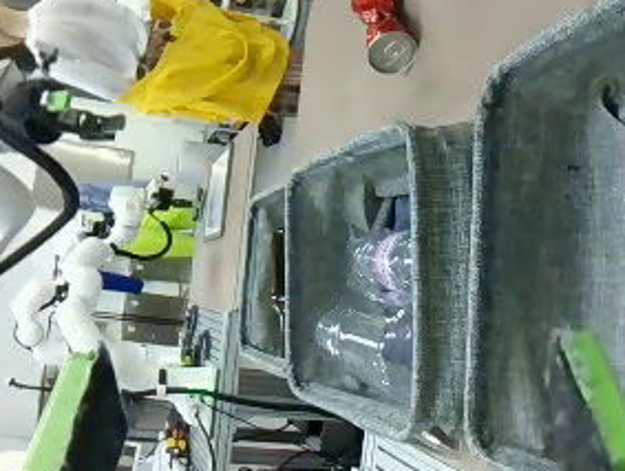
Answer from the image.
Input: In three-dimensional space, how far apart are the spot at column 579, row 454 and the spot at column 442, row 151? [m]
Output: Approximately 0.416 m.
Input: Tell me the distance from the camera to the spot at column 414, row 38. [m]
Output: Approximately 0.812 m.
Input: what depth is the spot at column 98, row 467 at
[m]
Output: Approximately 0.137 m.
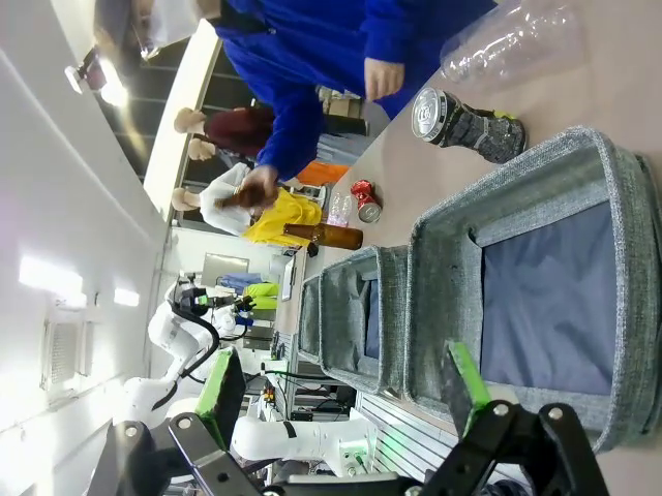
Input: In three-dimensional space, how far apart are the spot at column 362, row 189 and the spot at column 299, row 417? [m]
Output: Approximately 1.814 m.
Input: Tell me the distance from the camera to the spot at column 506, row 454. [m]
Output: Approximately 0.095 m.
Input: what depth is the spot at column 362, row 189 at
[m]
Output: Approximately 0.861 m.
